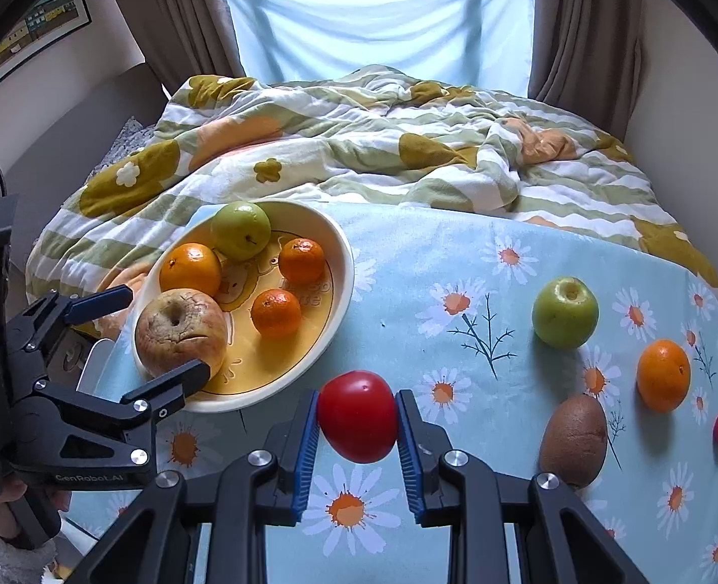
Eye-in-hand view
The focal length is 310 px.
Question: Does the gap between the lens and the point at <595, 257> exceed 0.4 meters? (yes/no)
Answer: no

